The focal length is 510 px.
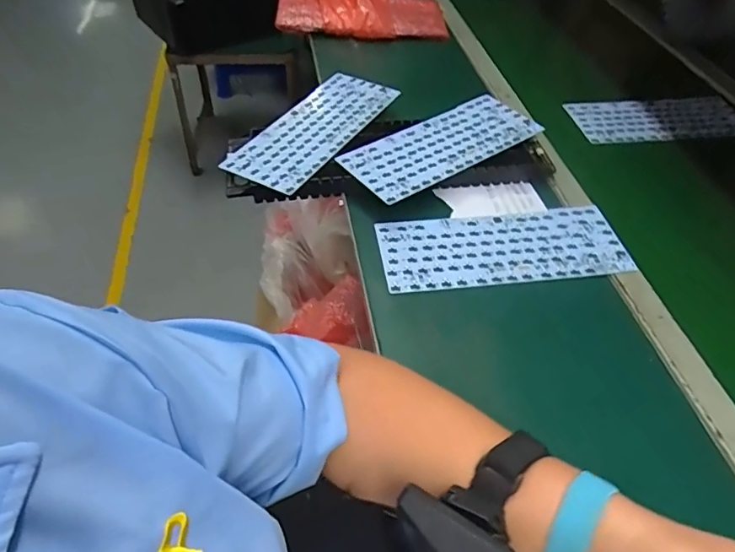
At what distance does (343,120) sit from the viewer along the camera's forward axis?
784 mm

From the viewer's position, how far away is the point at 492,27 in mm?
1426

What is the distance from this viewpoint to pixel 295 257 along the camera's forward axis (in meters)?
1.123

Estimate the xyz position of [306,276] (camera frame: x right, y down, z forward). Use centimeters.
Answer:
(-13.4, 0.1, 112.2)

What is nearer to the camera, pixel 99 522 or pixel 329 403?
pixel 99 522

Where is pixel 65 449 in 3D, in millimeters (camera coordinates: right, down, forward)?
(-114, 65, 192)

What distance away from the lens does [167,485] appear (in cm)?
21.5

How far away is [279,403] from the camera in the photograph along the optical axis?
308mm

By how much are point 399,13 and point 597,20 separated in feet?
2.079

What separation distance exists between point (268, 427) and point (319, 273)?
83.1 cm

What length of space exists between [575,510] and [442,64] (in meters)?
0.880

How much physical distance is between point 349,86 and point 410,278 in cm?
40.8

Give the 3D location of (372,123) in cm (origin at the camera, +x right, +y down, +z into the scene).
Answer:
(0.9, -23.6, 79.2)

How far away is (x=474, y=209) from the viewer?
0.703 m

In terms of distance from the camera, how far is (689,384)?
20.64 inches

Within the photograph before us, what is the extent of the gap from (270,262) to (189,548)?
0.944 metres

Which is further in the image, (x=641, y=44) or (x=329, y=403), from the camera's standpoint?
(x=641, y=44)

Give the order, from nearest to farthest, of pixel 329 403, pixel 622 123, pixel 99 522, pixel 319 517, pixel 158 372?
1. pixel 99 522
2. pixel 158 372
3. pixel 329 403
4. pixel 319 517
5. pixel 622 123

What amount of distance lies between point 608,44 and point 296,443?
5.004ft

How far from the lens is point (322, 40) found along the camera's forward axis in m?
1.068

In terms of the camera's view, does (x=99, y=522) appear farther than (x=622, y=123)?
No

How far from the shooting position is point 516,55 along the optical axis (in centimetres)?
147.7

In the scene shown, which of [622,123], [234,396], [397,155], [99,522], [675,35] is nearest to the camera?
[99,522]
